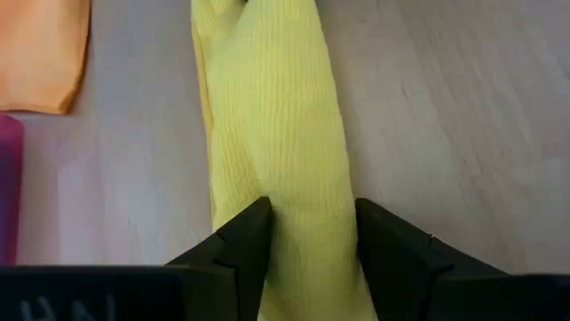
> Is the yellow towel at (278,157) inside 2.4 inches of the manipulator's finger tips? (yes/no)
yes
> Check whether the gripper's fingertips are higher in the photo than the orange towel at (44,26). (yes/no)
No.
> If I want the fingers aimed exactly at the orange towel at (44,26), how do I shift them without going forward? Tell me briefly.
Translate 7.6 inches left and 3.1 inches up.
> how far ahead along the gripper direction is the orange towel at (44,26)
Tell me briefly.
5.5 inches or so.
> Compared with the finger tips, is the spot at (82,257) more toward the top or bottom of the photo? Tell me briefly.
The spot at (82,257) is closer to the bottom edge than the finger tips.
